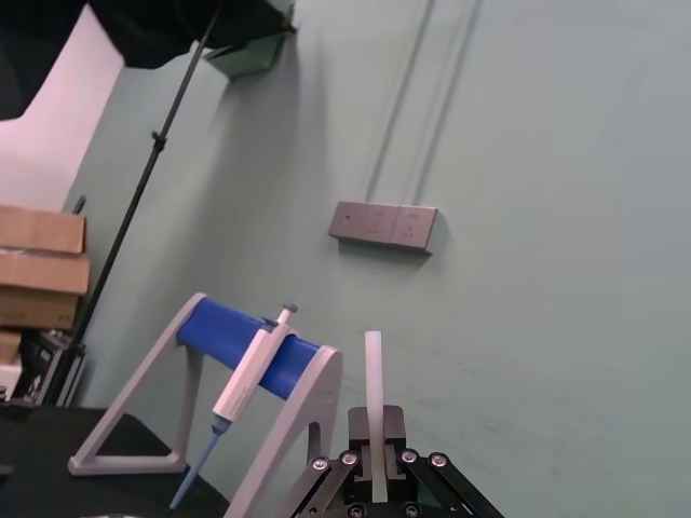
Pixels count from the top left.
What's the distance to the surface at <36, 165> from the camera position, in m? It's roughly 2.302 m from the lens.
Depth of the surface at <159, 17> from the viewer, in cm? Roughly 114.6 cm from the viewpoint.
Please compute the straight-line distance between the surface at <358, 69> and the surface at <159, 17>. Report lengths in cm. Looks like 56.1 cm.
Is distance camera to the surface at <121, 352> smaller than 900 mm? no
